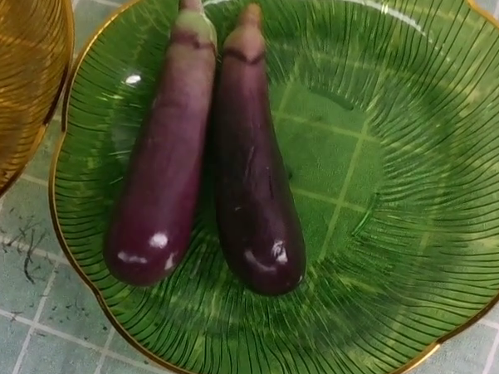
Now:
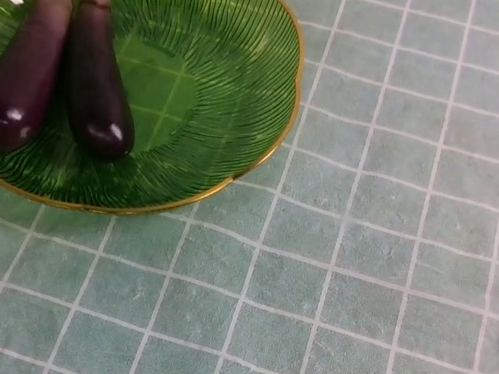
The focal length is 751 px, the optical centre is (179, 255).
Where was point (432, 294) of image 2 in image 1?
out of view
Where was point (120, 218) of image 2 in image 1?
[293, 362]
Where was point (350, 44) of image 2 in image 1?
out of view
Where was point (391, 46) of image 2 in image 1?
out of view
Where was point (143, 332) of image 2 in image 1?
out of view
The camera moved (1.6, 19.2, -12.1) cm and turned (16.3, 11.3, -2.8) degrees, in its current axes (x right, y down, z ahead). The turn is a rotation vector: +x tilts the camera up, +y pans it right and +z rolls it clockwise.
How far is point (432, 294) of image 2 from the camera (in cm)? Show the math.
Match in image 1: out of view, so can't triangulate
Depth ≈ 46.9 cm
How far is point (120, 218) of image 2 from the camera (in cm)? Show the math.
Match in image 1: (293, 362)
Lens distortion: small
Without the rotation = (293, 362) rotated by (-16.3, -11.3, 2.8) degrees = (135, 596)
Disparity in y = 596 − 218 = 378 px
Pixels from centre = 596 − 255 = 341 px
Depth = (focal length × move down − pixels from centre × move ahead) ÷ disparity = (751 × 19.2 − 341 × (-12.1)) ÷ 378 = (14419.2 − (-4126.1)) ÷ 378 = 18545.3 ÷ 378 = 49.1 cm
